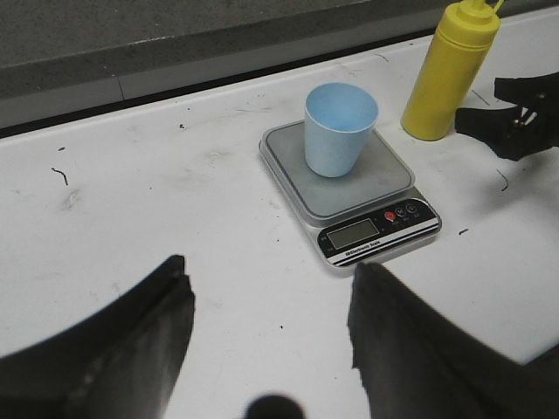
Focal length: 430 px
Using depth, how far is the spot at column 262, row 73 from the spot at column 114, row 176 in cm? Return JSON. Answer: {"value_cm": 27.6}
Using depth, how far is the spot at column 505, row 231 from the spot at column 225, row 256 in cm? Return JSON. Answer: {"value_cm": 32.1}
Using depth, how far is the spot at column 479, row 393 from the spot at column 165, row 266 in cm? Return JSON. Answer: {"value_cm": 7.4}
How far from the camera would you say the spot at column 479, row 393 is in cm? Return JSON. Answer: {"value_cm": 6.4}
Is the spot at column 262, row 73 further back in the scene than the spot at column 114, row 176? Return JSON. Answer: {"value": true}
